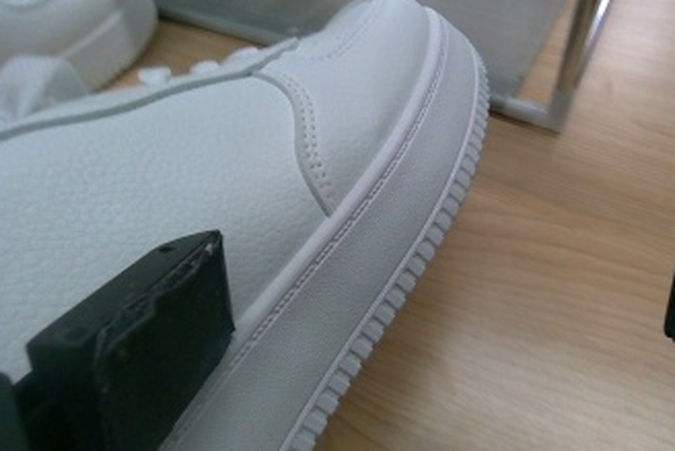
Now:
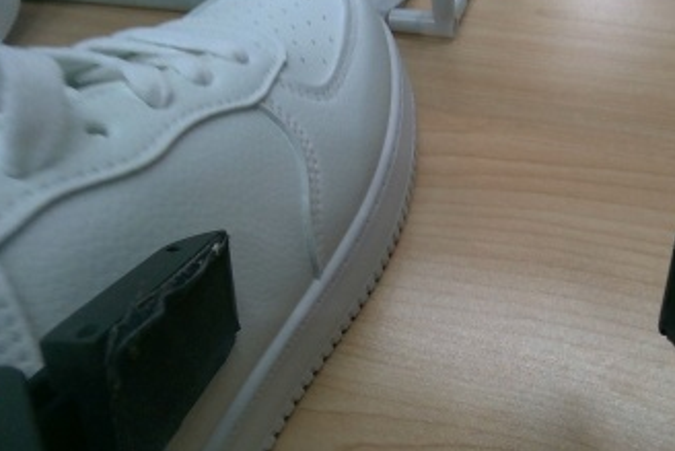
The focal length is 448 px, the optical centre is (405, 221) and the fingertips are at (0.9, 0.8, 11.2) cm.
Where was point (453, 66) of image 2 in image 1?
[560, 161]
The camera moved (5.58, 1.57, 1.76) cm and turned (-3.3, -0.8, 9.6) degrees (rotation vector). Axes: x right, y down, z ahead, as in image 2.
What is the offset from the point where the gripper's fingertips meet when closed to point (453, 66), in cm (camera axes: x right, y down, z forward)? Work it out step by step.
Match in image 1: (560, 161)
Lens distortion: small
Corrected for the turn = (560, 161) rotated by (3.3, 0.8, -9.6) degrees = (554, 108)
Parallax in x = 554 - 453 = 101 px
Pixels from centre = 554 - 405 = 149 px
Depth = (focal length × move right - pixels from centre × move ahead) / parallax = (448 × 5.58 - 149 × 1.76) / 101 = (2499.84 - 262.24) / 101 = 2237.6 / 101 = 22.2 cm
Right of the camera = (x - centre x) × depth / focal length = (453 - 405) × 22.2 / 448 = 2.4 cm
Down from the camera = (y - centre y) × depth / focal length = (66 - 221) × 22.2 / 448 = -7.7 cm
From the fingertips = (right, down, depth) - fingertips = (2.4, -7.7, 22.2) - (0.9, 0.8, 11.2) = (1.5, -8.5, 11.0) cm
Between the fingers? no
